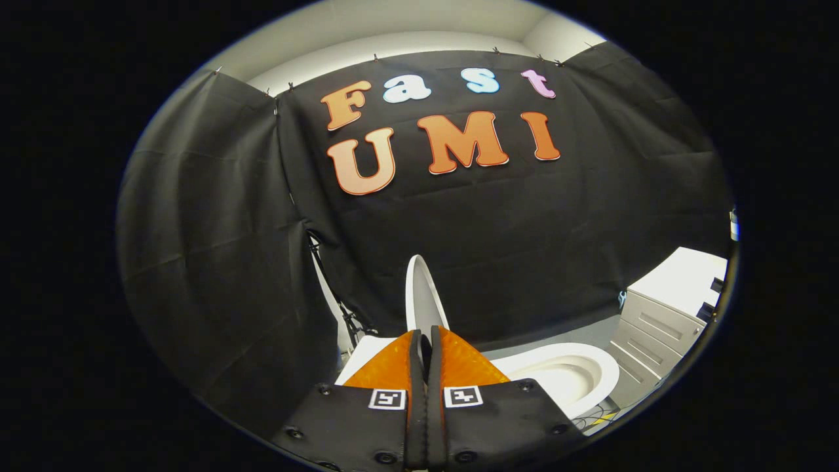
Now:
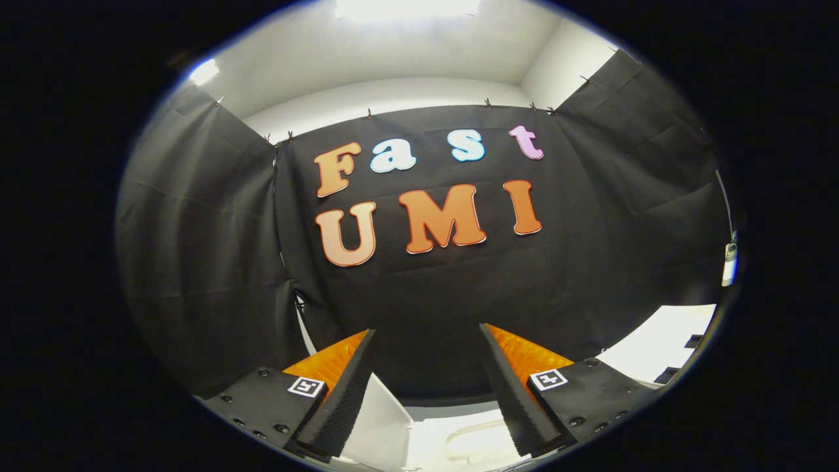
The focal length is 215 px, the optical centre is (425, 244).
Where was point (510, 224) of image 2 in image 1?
[531, 149]
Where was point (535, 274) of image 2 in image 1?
[557, 201]
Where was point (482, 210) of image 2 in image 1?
[503, 134]
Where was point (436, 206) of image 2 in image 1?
[457, 129]
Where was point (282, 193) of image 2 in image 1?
[287, 135]
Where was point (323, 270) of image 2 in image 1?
[337, 205]
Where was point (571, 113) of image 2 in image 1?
[579, 67]
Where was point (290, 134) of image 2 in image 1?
[290, 84]
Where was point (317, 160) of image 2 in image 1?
[324, 99]
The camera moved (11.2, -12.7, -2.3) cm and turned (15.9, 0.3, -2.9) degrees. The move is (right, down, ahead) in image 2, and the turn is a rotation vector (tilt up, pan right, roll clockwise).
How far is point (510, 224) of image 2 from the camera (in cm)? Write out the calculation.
Same point in image 1: (531, 149)
Lens distortion: too large to triangulate
Estimated depth: about 100.4 cm
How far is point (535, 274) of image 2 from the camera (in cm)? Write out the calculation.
Same point in image 1: (557, 201)
Lens distortion: too large to triangulate
Estimated depth: about 97.8 cm
